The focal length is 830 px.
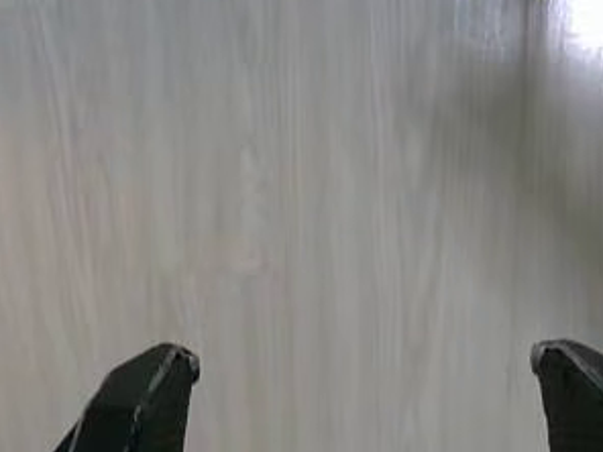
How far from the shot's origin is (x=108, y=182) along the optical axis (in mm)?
732

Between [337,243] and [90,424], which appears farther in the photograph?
[337,243]

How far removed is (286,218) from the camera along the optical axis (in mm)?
708

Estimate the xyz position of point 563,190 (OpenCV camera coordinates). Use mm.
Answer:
(200, -27, 638)

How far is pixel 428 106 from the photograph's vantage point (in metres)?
0.661

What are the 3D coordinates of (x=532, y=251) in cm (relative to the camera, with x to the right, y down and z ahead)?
(18.4, 2.1, 66.1)

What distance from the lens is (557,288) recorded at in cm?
65.9

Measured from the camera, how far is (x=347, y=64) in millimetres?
669

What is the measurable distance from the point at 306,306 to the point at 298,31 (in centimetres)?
22.8

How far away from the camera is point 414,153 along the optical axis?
672mm

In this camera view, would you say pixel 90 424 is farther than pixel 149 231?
No

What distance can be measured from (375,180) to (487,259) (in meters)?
0.111

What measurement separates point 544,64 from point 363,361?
288mm

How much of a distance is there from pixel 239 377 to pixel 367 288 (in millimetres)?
148

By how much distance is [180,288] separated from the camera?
73.9cm

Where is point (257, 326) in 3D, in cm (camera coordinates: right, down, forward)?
(-3.8, 9.0, 73.4)

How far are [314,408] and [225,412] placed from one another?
0.284ft

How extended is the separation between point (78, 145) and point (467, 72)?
33.3cm

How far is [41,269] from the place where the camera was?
0.764 metres

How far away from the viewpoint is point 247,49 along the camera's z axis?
680mm

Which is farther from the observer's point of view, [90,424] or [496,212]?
[496,212]
